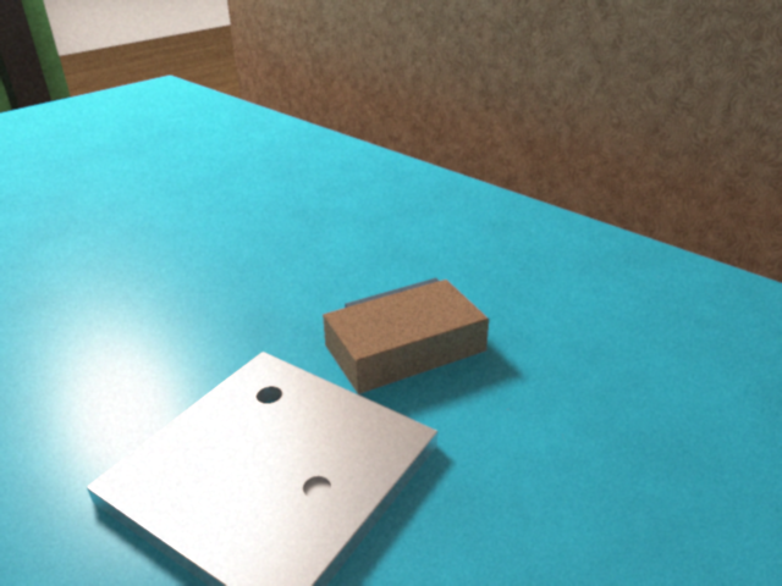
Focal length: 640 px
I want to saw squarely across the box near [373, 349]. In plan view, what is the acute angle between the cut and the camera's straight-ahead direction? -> 26°
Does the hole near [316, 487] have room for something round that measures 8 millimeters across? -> yes
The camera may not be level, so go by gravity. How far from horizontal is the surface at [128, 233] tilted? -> 0°
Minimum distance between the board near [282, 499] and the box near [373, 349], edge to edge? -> 10 millimeters
